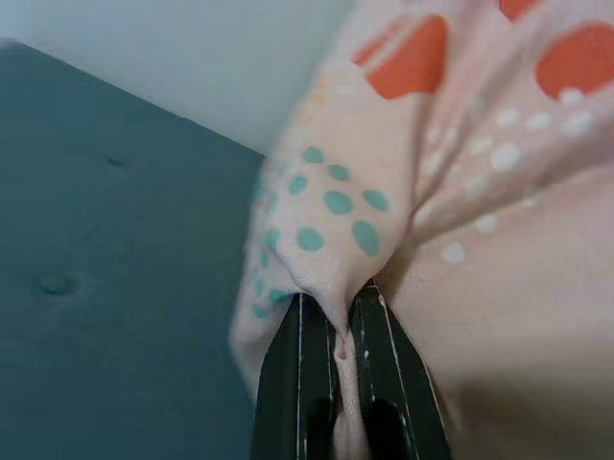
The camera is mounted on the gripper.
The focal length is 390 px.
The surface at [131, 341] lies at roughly 0.323 m from the camera.
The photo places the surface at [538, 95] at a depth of 0.099 m.
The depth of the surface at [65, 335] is 0.297 m.
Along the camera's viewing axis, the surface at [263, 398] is 0.070 m out.
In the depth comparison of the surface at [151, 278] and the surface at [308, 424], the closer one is the surface at [308, 424].
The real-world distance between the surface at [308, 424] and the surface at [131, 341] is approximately 0.303 m.
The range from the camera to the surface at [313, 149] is 0.116 m.
